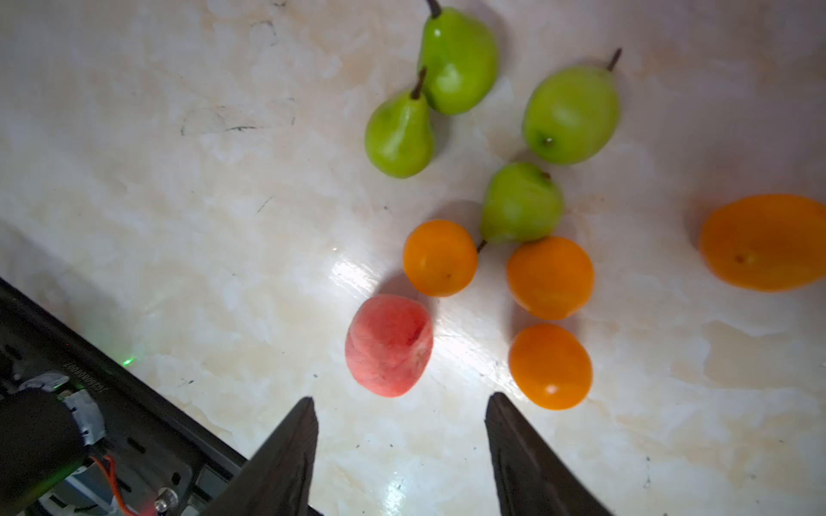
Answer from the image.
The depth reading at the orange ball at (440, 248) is 116 millimeters.
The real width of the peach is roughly 38 millimeters.
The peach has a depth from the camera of 120 millimeters.
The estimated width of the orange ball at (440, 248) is 31 millimeters.
